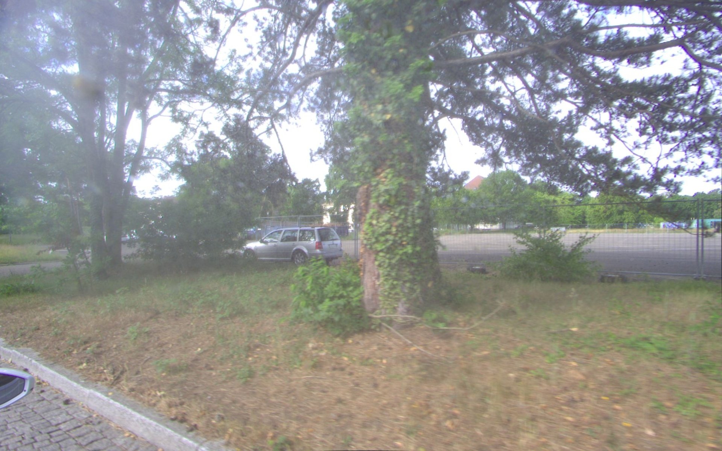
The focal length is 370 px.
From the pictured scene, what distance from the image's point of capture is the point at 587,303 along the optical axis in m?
5.34

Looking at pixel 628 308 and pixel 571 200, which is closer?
pixel 628 308

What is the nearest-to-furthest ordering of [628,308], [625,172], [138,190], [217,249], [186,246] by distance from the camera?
[628,308] → [625,172] → [138,190] → [217,249] → [186,246]

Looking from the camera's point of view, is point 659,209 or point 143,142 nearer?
point 659,209

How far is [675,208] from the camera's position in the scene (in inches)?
317

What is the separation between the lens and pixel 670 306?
16.4ft

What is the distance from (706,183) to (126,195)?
1303cm

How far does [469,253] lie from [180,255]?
14.2 metres

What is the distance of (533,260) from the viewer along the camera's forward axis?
9.71 metres

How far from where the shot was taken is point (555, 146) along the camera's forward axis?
11011 millimetres

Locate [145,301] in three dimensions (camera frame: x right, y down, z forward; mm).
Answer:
(-3473, 1064, 5930)

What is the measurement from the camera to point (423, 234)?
4.08 metres

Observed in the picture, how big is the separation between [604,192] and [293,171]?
30.0 ft

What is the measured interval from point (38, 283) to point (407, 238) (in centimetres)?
891

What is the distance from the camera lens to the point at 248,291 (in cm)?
629

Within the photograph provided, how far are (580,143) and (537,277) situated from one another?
3315 mm

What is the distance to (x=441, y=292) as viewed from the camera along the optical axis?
16.6ft

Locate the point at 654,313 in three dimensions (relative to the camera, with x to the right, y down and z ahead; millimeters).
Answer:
(3907, 1044, 4927)

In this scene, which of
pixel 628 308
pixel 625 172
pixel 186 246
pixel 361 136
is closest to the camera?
pixel 361 136

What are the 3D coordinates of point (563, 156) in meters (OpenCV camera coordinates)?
(5.52, -1.99, 10.10)

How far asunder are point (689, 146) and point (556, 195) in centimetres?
515

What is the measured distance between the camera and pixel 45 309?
6541mm

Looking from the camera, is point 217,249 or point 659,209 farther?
point 217,249
